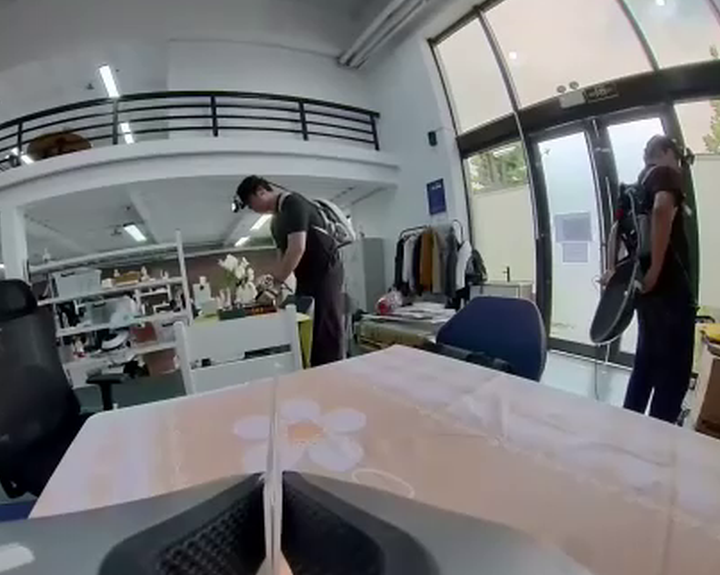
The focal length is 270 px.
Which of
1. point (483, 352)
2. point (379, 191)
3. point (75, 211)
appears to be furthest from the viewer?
point (379, 191)

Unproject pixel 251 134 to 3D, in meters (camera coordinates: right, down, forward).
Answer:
(-1.347, -2.151, 3.361)

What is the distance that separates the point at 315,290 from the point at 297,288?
0.462 feet

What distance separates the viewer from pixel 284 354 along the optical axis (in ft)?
2.558

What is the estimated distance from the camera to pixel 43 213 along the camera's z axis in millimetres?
2160

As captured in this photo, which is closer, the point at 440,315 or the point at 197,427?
the point at 197,427

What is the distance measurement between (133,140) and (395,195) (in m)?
3.871

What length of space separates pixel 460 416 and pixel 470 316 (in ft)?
2.785

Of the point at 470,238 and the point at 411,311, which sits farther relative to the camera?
the point at 470,238

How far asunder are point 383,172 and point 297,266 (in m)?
3.100

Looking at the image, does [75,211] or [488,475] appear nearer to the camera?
[488,475]

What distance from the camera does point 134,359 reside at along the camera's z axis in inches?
103.32

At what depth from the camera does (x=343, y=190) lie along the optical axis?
4.869 m

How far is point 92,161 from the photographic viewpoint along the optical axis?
198.8cm

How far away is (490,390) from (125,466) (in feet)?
1.772

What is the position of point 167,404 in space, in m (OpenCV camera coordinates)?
(-0.325, 0.196, 0.352)

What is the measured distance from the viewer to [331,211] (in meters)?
1.998

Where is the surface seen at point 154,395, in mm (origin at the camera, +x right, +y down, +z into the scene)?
(-2265, 1166, 2263)

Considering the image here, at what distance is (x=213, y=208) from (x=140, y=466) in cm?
535.5

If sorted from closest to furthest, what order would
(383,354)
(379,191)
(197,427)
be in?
(197,427)
(383,354)
(379,191)

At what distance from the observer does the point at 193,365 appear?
64.5 cm

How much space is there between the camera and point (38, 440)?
437mm

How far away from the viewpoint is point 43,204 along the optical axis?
1835mm
